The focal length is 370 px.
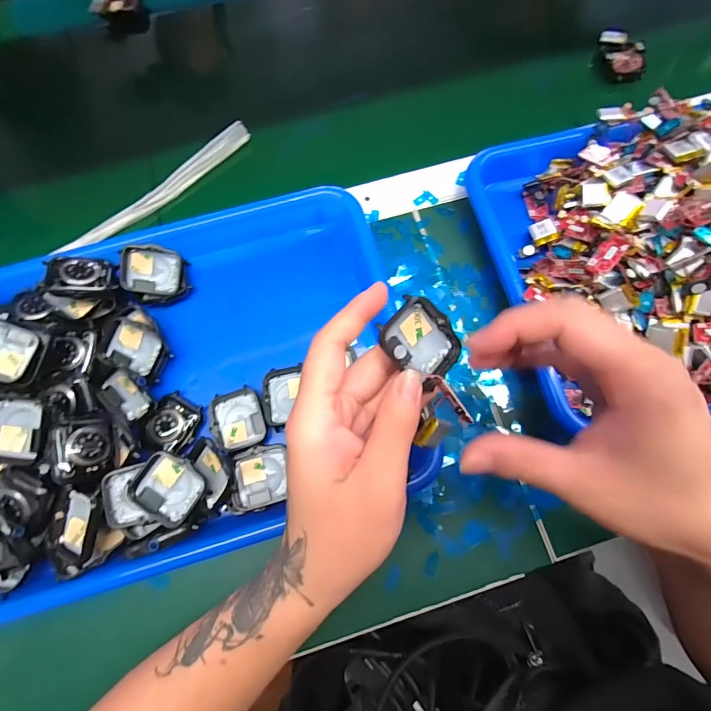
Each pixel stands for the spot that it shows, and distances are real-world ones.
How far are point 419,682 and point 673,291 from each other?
0.334m

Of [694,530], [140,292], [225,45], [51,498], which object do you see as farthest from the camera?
[225,45]

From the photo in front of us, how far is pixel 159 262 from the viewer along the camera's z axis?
30.3cm

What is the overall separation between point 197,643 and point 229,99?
1147mm

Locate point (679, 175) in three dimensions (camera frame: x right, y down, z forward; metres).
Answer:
(0.240, -0.133, 0.274)

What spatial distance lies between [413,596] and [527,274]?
0.258 meters

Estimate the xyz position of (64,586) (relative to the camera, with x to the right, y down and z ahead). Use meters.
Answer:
(-0.182, 0.144, 0.232)

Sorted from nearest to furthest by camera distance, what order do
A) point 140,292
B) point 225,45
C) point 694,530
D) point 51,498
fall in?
point 694,530
point 51,498
point 140,292
point 225,45

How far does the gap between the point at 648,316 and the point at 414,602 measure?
0.260 metres

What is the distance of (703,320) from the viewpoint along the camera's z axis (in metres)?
0.256

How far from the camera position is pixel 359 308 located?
0.187 metres

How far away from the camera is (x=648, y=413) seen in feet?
0.469

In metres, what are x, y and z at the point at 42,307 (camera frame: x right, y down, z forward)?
(-0.244, -0.037, 0.289)

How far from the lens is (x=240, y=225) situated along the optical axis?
0.306 meters

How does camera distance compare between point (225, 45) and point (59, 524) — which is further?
point (225, 45)

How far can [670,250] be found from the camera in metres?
0.269

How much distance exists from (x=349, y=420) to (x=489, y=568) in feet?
0.560

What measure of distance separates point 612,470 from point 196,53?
1.075 metres

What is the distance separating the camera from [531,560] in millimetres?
263

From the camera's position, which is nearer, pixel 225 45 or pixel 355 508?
pixel 355 508

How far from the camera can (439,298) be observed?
0.315 m

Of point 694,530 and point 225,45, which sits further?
point 225,45

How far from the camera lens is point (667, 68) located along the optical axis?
983mm
